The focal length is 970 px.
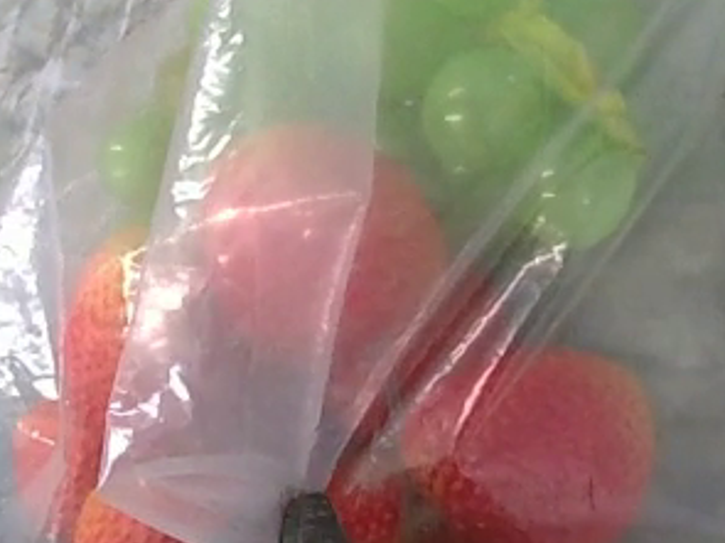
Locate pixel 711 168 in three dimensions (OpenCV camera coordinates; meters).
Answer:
(0.059, -0.017, 0.168)

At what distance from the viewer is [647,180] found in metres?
0.174

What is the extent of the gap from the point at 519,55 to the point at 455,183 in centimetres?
2.3

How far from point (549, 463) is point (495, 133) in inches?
2.12

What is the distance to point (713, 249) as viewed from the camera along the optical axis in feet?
0.547

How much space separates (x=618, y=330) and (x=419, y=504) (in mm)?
55

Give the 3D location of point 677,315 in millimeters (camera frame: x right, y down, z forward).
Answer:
(54, 8, 169)

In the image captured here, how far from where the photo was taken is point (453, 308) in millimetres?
155

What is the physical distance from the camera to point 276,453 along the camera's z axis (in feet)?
0.471

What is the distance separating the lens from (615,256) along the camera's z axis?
0.177 metres

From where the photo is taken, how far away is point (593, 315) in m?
0.177

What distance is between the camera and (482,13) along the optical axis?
0.163 m

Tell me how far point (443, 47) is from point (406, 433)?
0.208 feet

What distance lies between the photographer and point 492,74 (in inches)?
6.35

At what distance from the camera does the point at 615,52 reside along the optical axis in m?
0.172

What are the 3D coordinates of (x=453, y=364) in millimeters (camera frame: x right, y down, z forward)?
(14, 15, 151)
